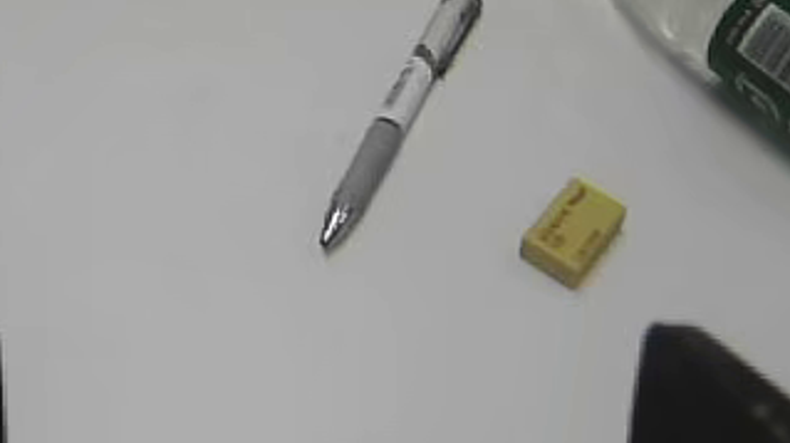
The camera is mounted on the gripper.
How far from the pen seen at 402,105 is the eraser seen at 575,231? 8 cm
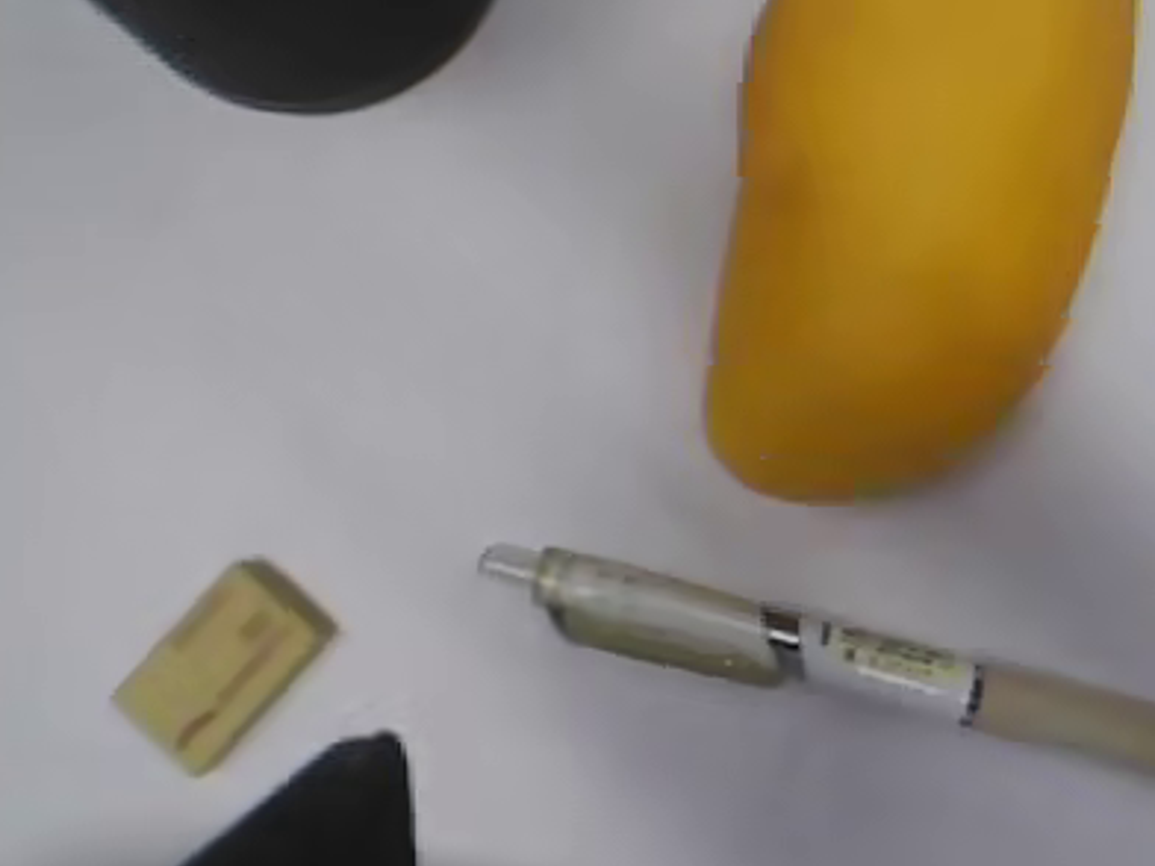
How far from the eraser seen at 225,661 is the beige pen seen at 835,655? 11 cm
